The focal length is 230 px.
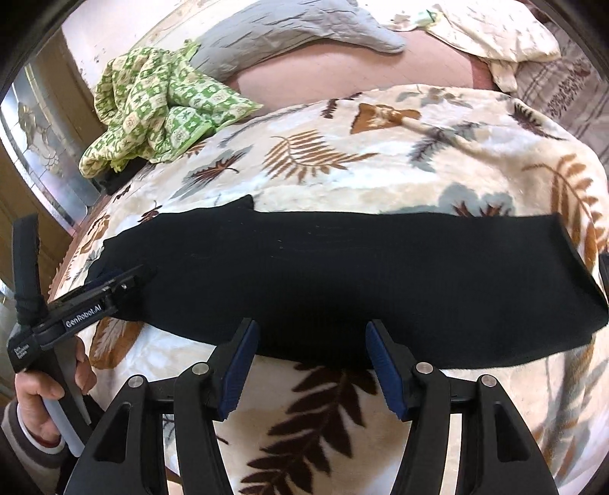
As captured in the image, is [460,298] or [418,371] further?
[460,298]

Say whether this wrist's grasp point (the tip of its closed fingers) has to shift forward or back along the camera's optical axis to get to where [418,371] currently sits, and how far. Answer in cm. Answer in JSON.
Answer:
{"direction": "back", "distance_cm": 5.7}

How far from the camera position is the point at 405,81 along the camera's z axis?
0.403 m

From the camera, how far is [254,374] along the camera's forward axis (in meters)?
0.144

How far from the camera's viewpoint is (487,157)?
0.639 ft

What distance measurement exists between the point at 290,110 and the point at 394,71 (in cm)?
27.6

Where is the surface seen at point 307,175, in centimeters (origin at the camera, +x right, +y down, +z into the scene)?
(-0.3, -10.4, 26.9)

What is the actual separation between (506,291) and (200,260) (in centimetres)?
24.5

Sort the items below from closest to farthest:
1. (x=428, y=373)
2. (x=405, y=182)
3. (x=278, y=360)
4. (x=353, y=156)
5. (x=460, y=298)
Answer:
(x=428, y=373) → (x=460, y=298) → (x=278, y=360) → (x=405, y=182) → (x=353, y=156)

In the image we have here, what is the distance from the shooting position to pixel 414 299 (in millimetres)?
133

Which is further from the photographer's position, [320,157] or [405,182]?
[320,157]

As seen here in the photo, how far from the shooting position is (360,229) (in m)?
0.172

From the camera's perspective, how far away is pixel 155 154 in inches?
21.07

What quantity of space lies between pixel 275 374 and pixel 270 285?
0.062m

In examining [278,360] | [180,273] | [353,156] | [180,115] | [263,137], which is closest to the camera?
[278,360]

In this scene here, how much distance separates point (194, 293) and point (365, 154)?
0.251 metres

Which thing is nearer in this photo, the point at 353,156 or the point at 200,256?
the point at 200,256

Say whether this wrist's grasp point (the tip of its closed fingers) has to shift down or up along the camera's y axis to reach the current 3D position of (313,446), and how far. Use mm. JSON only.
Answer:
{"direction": "down", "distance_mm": 72}

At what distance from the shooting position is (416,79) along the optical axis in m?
0.391

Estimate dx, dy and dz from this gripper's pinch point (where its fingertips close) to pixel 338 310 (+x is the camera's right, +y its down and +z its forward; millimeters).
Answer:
(16, -7, 14)

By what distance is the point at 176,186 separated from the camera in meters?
0.380

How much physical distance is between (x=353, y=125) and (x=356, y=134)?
3.5cm

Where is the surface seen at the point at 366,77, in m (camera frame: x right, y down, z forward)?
(0.135, -0.445, 0.424)

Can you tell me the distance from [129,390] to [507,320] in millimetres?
196

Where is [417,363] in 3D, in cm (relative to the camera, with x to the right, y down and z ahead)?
(4.1, 3.9, 7.7)

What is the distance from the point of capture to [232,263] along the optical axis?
182 millimetres

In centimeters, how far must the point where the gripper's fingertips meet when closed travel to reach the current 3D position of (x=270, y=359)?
4.5
